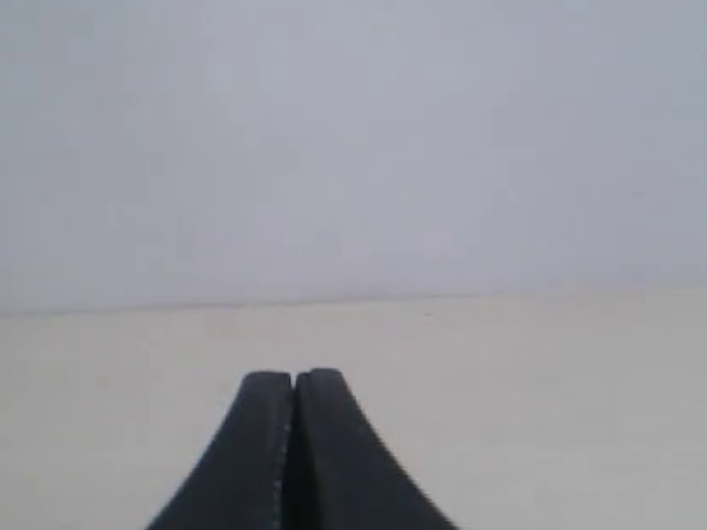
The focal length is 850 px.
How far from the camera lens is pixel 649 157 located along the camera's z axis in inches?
23.37

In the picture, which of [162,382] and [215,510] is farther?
[162,382]

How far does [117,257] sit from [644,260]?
401mm

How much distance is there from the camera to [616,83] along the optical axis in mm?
564

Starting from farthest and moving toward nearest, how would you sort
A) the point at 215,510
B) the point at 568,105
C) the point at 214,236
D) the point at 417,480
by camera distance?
the point at 214,236
the point at 568,105
the point at 417,480
the point at 215,510

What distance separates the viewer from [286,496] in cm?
9.3

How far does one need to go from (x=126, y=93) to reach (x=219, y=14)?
0.093 m

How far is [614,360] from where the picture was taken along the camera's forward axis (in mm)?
591

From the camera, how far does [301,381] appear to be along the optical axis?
0.113 meters

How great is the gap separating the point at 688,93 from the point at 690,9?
5.7 cm

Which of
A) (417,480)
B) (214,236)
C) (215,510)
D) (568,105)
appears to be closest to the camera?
(215,510)

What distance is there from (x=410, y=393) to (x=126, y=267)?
0.830 feet

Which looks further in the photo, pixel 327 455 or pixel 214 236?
pixel 214 236

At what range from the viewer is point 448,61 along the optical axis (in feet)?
1.840

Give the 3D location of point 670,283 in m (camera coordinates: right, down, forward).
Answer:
(0.232, 0.012, 0.653)

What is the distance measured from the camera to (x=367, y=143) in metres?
0.599

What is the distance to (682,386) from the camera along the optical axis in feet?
1.854

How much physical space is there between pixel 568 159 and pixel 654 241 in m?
0.094

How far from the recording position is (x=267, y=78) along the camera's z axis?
574mm

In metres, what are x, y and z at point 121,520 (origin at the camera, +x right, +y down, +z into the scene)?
(-0.140, 0.153, 0.515)

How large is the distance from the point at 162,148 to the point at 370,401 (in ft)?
0.768

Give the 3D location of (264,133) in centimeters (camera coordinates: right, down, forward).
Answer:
(-6.4, -9.4, 59.9)

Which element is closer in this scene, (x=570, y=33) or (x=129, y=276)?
(x=570, y=33)
